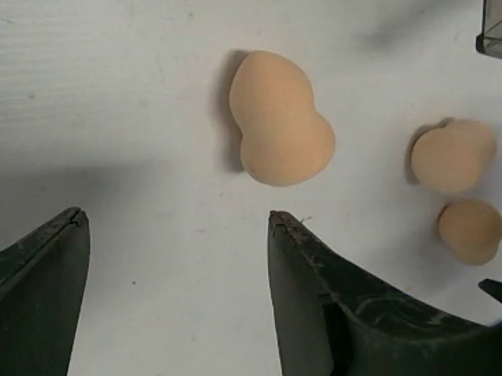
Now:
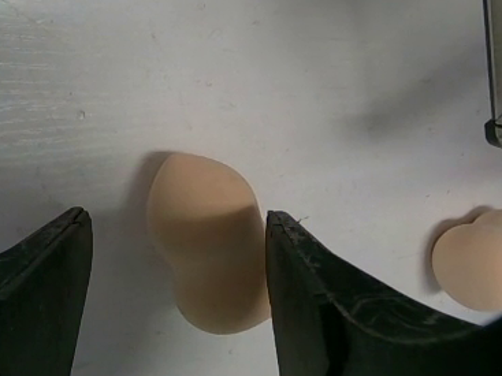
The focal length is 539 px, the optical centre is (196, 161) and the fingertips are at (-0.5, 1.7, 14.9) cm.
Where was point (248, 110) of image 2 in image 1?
[299, 23]
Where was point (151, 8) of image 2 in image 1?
out of view
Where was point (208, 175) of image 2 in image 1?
[280, 68]
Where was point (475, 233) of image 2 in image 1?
[445, 136]
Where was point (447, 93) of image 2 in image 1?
[436, 21]
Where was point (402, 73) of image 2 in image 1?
[406, 2]
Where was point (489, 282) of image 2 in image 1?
[453, 175]
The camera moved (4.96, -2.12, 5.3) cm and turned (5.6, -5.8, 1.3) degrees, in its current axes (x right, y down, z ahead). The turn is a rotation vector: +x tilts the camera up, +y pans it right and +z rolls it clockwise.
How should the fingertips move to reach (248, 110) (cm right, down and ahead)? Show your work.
Match in image 1: (299, 23)
Lens distortion: small
With the camera's turn undone = (299, 23) rotated by (-5.6, 5.8, -1.3) degrees = (352, 72)
Parallax in x = 352 - 248 = 104 px
Pixels from centre = 352 - 196 = 156 px
Depth = (focal length × move right - pixels from centre × move ahead) / parallax = (539 × 4.96 - 156 × 5.3) / 104 = (2673.44 - 826.8) / 104 = 1846.64 / 104 = 17.8 cm
Right of the camera = (x - centre x) × depth / focal length = (248 - 196) × 17.8 / 539 = 1.7 cm
Down from the camera = (y - centre y) × depth / focal length = (110 - 161) × 17.8 / 539 = -1.7 cm
Offset = (right, down, depth) - fingertips = (1.7, -1.7, 17.8) - (-0.5, 1.7, 14.9) = (2.2, -3.4, 2.9) cm
Would closing now pinch that exact spot? no
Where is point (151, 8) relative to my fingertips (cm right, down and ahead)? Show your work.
Match in image 1: out of view, so can't triangulate
Depth ≈ 15.2 cm
Right of the camera = (x - centre x) × depth / focal length = (151 - 196) × 15.2 / 539 = -1.3 cm
Down from the camera = (y - centre y) × depth / focal length = (8 - 161) × 15.2 / 539 = -4.3 cm
Offset = (right, down, depth) - fingertips = (-1.3, -4.3, 15.2) - (-0.5, 1.7, 14.9) = (-0.8, -6.0, 0.3) cm
Would closing now pinch that exact spot? no
